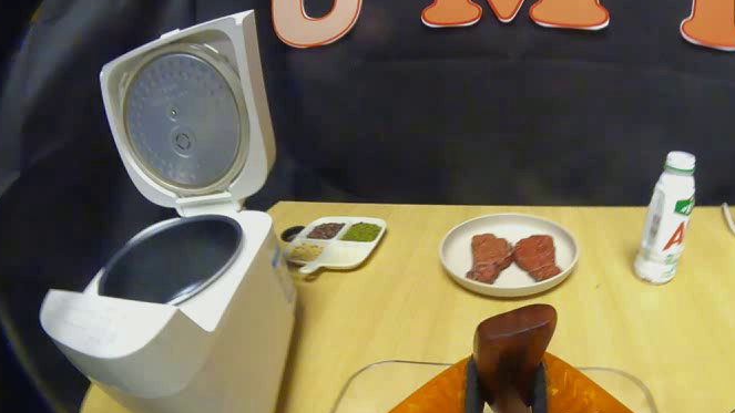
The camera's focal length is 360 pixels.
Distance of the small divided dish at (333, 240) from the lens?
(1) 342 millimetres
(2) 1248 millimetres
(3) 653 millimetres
(3) 653 millimetres
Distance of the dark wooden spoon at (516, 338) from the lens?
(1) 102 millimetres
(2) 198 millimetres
(1) 102 millimetres
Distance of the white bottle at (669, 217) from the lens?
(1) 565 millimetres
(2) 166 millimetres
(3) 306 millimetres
(3) 306 millimetres
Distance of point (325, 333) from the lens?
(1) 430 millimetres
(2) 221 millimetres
(1) 430 millimetres
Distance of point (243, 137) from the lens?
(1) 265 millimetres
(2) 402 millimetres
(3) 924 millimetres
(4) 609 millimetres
(2) 402 millimetres
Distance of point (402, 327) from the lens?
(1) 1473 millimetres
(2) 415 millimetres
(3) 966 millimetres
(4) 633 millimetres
(2) 415 millimetres
